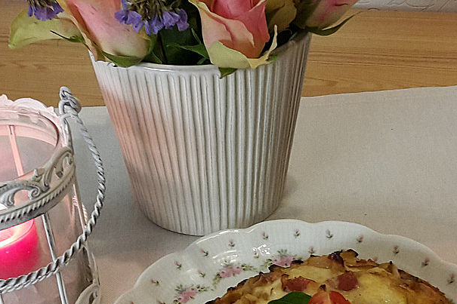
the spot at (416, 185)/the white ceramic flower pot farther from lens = The spot at (416, 185)
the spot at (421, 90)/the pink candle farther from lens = The spot at (421, 90)
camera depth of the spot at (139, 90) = 60 centimetres
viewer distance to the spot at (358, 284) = 56 centimetres
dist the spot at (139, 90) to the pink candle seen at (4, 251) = 12 centimetres
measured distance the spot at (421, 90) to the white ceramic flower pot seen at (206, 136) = 26 centimetres
